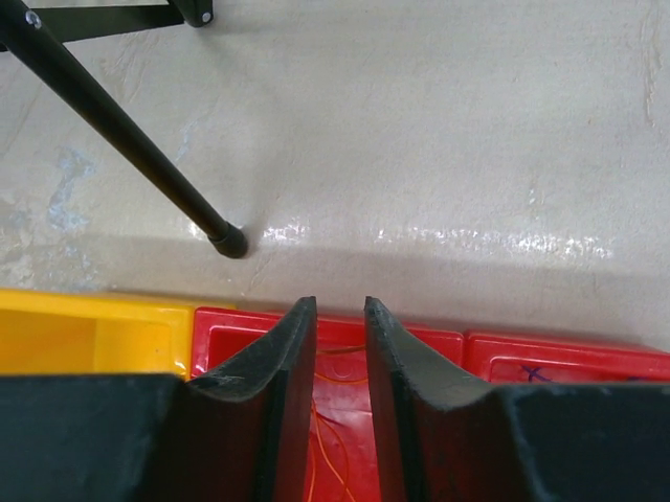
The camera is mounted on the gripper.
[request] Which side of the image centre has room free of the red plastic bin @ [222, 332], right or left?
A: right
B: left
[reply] A
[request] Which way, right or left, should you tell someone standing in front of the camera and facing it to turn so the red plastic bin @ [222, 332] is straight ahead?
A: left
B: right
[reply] B
